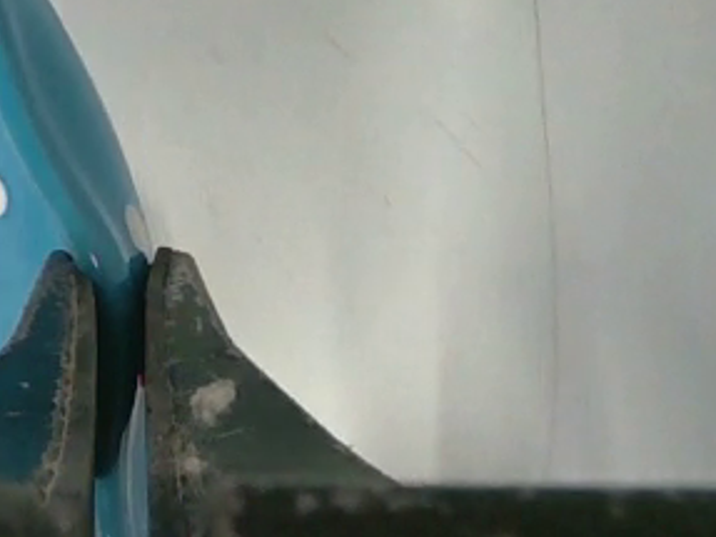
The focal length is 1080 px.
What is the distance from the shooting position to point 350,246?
14.86 inches

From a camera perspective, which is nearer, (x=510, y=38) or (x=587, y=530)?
(x=587, y=530)

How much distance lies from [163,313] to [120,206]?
29 millimetres

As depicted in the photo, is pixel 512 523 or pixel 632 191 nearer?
pixel 512 523

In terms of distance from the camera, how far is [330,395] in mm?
395

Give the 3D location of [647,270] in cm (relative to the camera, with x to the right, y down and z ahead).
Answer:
(7.9, 0.0, 32.9)

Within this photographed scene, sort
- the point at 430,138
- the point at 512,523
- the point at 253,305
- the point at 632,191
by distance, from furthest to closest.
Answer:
the point at 253,305 > the point at 430,138 > the point at 632,191 > the point at 512,523

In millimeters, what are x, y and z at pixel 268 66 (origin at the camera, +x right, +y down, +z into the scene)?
(-32, -71, 378)

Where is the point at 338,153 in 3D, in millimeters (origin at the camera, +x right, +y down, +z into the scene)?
(-8, -39, 372)

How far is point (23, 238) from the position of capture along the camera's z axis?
15.2 centimetres

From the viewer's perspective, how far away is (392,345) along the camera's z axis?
37.6cm

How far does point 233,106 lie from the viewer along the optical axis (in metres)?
0.389

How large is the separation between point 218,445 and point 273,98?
12.12 inches

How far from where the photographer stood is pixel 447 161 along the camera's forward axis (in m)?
0.352

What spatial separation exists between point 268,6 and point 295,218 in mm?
76

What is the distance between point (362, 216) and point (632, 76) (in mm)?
99

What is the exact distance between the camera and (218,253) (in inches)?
16.00

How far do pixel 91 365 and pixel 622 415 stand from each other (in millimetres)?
264

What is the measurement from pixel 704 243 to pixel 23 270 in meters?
0.217

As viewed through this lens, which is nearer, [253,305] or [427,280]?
[427,280]

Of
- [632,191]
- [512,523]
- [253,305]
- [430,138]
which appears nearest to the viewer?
[512,523]

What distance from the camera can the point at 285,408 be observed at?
0.092m

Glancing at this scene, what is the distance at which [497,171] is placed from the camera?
1.128 ft
